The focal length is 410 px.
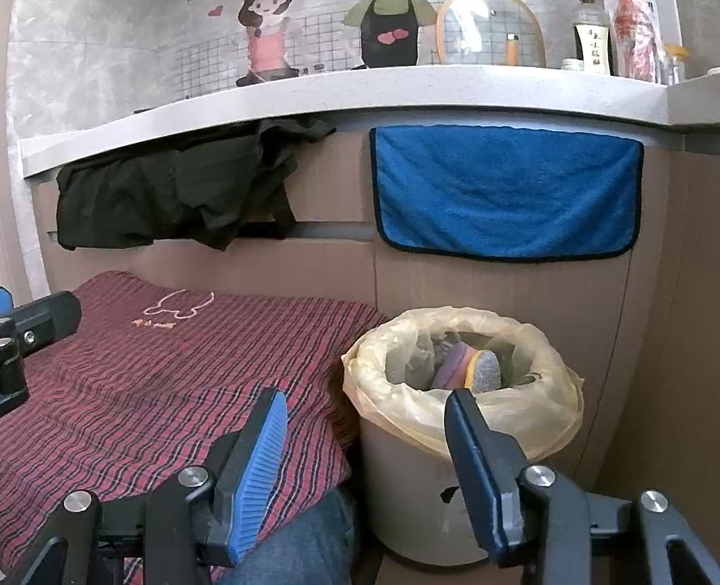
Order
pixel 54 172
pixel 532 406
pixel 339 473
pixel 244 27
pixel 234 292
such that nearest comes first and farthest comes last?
1. pixel 532 406
2. pixel 339 473
3. pixel 234 292
4. pixel 54 172
5. pixel 244 27

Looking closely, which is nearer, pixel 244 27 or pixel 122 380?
pixel 122 380

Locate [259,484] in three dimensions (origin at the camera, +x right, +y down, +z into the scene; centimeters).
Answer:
(-2.3, 4.3, 8.2)

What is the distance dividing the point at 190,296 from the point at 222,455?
0.637m

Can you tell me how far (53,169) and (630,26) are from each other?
1.247 meters

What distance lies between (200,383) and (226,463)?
0.371 m

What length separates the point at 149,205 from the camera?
2.127 ft

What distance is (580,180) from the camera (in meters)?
0.438

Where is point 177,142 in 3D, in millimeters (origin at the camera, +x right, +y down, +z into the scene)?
(-308, -253, 602)

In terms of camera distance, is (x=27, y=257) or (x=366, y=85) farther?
(x=27, y=257)

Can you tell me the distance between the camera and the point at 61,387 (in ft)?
1.292

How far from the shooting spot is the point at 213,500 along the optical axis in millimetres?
70

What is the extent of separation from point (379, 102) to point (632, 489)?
2.103 feet

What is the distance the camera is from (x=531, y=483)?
7.2 cm

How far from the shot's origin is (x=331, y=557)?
0.311 metres

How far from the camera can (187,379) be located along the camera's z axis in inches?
16.58

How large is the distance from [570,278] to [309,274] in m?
0.379

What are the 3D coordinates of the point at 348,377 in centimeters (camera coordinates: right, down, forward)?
(-1.2, 8.9, 42.3)

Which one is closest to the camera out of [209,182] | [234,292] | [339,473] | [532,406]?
[532,406]

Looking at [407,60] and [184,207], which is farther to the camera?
[407,60]

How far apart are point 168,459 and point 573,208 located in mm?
522

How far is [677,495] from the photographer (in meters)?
0.310

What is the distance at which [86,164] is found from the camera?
0.670 meters
